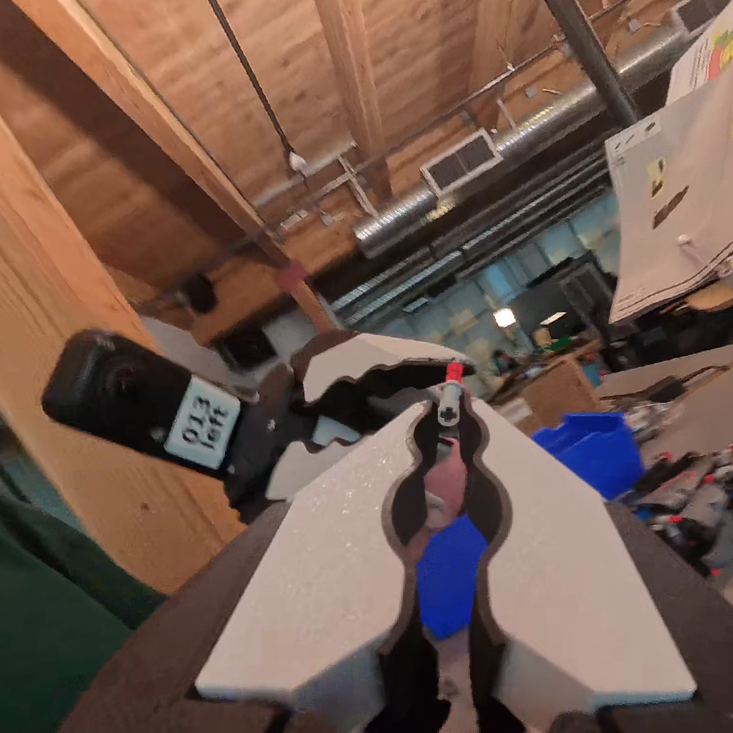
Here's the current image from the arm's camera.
**Question:** Is the distance from the camera to pixel (201, 251) greater than the distance to pixel (560, 376)? Reply YES or NO.
**Answer:** YES.

**Question:** Compute the depth of pixel (466, 68) in camera coordinates. Answer in inches.
**Answer:** Pixel (466, 68) sits about 196.1 inches away.

**Question:** Camera-to-pixel (113, 379) range? Answer in inches.
**Answer:** Maybe 9.4 inches.

**Question:** Could you check which is nearer to the camera, pixel (647, 159) or pixel (408, 32)?
**Answer:** Pixel (647, 159) is in front.

**Question:** Pixel (305, 520): more than 1.8 inches from the lens or not? Reply YES or NO.
**Answer:** YES.

**Question:** How far would I have to move to get from pixel (201, 251) to pixel (408, 32) in a straight line? Answer in inches.
**Answer:** I get 99.3 inches.

